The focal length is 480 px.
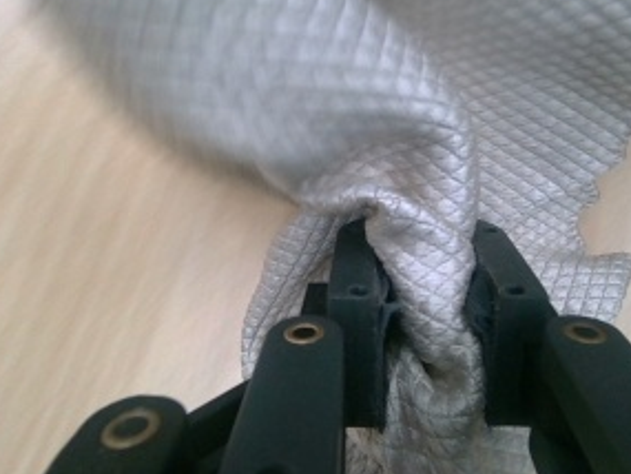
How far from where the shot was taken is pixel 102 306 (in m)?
0.135

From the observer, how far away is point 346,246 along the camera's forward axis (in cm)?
9.2

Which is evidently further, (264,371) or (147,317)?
(147,317)

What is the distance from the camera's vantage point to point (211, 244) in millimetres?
137

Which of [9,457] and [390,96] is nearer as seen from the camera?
[390,96]

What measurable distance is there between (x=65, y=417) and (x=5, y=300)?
0.037 metres

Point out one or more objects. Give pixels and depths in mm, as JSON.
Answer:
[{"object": "quilted cloth", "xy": [419, 107], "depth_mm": 78}]

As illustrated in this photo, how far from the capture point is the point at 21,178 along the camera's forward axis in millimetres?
149

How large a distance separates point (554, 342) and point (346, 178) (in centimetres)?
4.4

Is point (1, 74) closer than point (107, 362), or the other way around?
point (107, 362)

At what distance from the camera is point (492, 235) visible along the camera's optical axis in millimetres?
91

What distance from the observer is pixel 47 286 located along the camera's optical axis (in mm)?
138

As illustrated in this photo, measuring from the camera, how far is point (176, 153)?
145mm

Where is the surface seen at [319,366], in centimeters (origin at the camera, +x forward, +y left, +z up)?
(6.3, -0.1, -1.7)

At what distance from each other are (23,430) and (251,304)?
0.217 ft

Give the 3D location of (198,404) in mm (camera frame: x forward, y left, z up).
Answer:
(124, 29, -42)

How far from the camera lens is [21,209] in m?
0.146

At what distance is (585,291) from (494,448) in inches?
1.51
